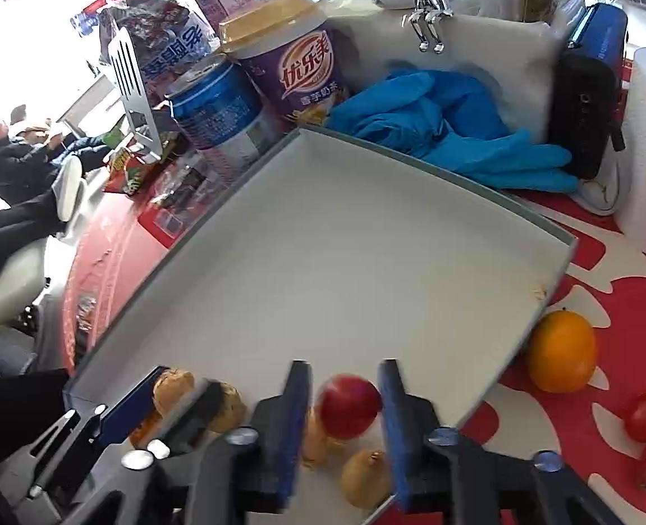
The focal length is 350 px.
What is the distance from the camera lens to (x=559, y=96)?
148 millimetres

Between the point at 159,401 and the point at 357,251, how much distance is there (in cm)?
14.5

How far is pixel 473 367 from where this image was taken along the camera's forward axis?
14.6 cm

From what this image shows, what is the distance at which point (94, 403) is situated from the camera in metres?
0.224

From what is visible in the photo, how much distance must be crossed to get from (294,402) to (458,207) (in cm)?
14.0

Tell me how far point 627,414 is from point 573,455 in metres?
0.034

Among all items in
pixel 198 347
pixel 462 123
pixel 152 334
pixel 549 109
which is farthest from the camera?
pixel 152 334

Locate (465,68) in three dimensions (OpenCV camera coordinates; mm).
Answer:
(85, -120, 175)

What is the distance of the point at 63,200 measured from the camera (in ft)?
3.680

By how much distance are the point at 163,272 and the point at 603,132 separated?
0.301 m

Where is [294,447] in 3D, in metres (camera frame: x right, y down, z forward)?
(-0.008, 0.045, 0.076)

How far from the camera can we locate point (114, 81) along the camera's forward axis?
32.6 centimetres

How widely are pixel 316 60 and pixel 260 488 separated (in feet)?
0.797

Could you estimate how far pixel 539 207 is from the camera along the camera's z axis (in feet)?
0.587

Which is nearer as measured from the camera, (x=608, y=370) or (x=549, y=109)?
(x=608, y=370)

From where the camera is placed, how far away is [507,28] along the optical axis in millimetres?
135

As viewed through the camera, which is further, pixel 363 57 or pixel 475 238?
pixel 363 57

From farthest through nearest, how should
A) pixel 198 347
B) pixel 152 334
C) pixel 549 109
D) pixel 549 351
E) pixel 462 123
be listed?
pixel 152 334
pixel 198 347
pixel 462 123
pixel 549 109
pixel 549 351

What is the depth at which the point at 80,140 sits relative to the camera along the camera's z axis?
178.0cm

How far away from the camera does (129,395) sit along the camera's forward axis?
161 mm

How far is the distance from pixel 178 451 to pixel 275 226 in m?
0.167

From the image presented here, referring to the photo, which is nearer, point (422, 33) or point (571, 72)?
point (571, 72)

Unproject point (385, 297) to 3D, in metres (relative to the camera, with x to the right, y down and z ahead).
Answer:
(0.034, 0.019, 0.185)
